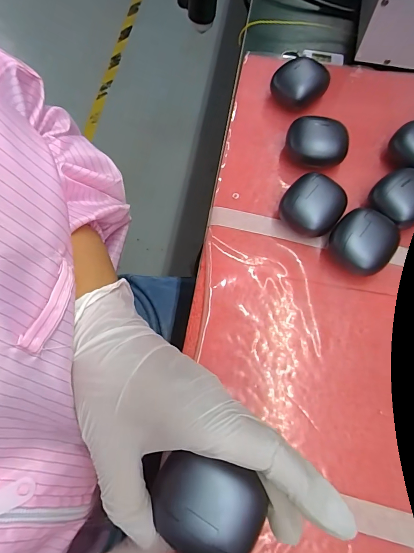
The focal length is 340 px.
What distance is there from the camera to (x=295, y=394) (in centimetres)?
26.1

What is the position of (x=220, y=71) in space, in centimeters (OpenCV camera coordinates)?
(7.4, -115.7, 192.0)

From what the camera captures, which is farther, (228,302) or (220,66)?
(220,66)

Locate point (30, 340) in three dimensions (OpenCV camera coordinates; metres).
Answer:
(-0.080, 0.029, 0.155)

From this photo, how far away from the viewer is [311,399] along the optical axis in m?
0.260

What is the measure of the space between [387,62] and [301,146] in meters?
0.173

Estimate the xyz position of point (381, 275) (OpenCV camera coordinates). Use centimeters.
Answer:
(15.1, -0.1, 29.4)

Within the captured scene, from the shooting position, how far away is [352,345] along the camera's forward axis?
0.900ft

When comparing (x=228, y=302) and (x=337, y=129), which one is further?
(x=337, y=129)

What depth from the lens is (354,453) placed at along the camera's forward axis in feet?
0.806

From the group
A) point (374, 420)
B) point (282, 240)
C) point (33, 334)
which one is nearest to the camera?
point (33, 334)

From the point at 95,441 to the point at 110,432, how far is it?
0.036 ft

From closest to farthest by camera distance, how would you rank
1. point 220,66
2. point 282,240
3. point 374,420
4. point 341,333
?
point 374,420 < point 341,333 < point 282,240 < point 220,66

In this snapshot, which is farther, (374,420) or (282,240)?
(282,240)

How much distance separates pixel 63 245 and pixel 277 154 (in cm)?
25.5

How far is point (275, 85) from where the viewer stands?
0.352 metres

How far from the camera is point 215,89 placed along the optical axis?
1967mm

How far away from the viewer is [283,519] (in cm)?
17.2

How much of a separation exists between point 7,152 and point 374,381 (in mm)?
279

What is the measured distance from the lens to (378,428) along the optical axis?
250 millimetres

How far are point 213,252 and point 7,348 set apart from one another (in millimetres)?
188

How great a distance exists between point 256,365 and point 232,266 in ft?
0.281

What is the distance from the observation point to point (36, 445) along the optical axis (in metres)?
0.175
